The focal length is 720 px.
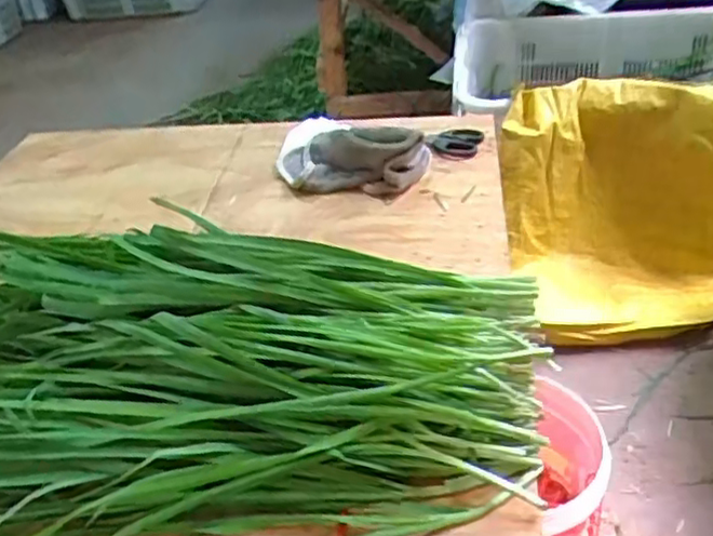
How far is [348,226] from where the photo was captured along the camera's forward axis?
0.72m

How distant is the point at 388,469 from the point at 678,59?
5.901 feet

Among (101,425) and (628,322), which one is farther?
(628,322)

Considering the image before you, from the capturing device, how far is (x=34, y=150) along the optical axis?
91.2 centimetres

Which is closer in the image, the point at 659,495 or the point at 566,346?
the point at 659,495

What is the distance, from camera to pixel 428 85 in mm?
1928

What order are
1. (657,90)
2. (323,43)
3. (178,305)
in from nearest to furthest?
(178,305) → (657,90) → (323,43)

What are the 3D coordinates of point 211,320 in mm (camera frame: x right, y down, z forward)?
(-100, 36, 500)

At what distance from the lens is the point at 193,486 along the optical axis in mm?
446

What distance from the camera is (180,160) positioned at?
0.86m

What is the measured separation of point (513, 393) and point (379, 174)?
0.35 metres

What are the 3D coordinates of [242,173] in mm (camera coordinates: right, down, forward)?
(-128, -106, 810)

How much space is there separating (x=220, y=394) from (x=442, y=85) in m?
1.53

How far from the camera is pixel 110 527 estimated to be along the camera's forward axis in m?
0.45

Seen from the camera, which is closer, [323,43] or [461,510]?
[461,510]

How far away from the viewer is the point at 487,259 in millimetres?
664

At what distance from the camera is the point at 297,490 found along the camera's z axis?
1.465 ft

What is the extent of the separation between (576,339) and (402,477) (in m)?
0.92

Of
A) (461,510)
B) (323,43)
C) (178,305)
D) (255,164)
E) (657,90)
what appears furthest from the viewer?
(323,43)

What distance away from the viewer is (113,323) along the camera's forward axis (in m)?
0.52

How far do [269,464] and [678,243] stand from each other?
4.027 feet

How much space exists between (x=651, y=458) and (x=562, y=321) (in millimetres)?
278

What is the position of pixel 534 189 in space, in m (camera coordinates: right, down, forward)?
(0.318, -0.140, 1.296)
